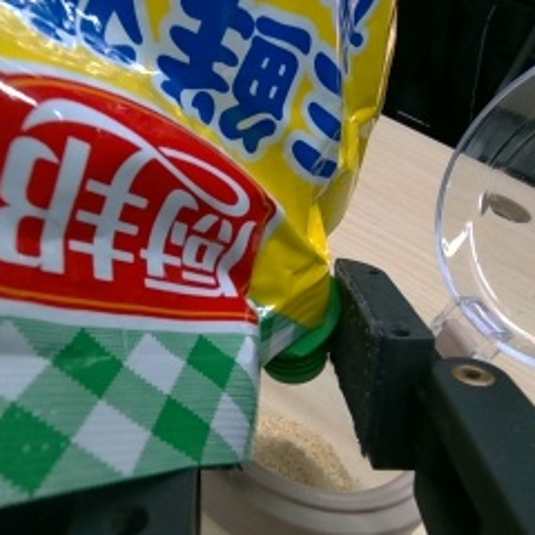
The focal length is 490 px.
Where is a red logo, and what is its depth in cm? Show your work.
Location: (103, 217)
Opposite edges: (89, 308), (127, 100)
Span in the image = sqrt((127 - 89)^2 + (308 - 100)^2) = 211 px
Real span: about 2.5 cm
Distance = focal length * real span / span in the image = 490 * 2.5 / 211 = 5.8 cm
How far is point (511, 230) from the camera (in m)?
0.143
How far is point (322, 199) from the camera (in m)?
0.088
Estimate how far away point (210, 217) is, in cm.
6.6
